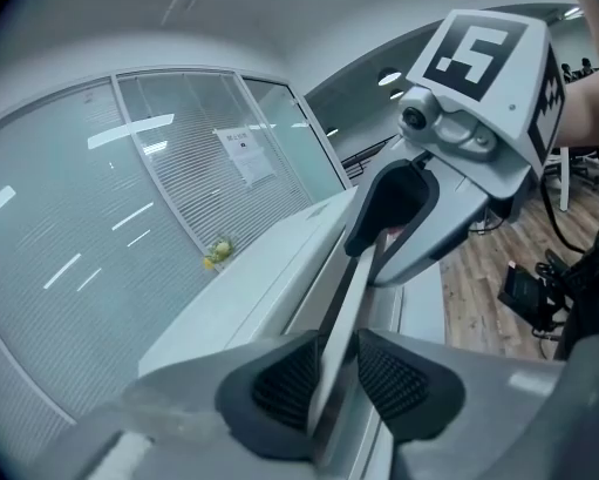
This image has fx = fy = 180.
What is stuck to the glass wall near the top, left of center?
It is a white sheet of paper with some printing on it.

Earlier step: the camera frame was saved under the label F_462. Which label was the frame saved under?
The frame was saved under the label F_462.

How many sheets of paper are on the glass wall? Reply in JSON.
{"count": 1}

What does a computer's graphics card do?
It processes and renders images to be shown on a display.

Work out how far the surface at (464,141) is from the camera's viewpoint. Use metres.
about 0.064m

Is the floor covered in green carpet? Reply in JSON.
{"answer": "no"}

